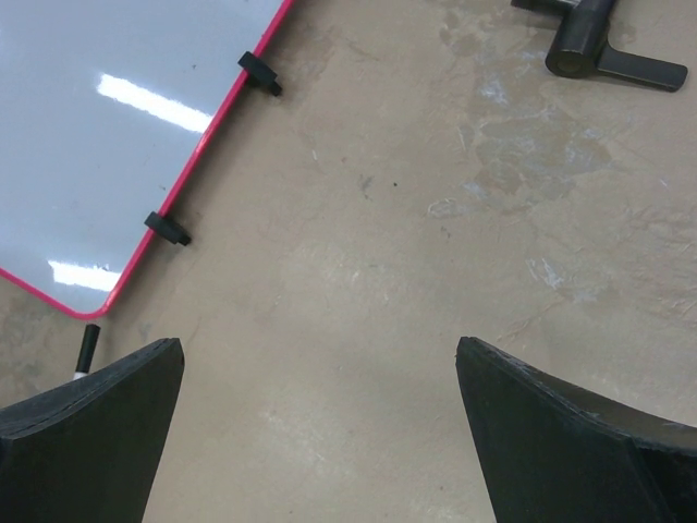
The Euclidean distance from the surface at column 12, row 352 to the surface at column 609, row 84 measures five hundred eighty millimetres.
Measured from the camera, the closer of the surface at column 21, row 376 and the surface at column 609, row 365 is the surface at column 609, row 365.
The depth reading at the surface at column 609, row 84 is three hundred ten millimetres.
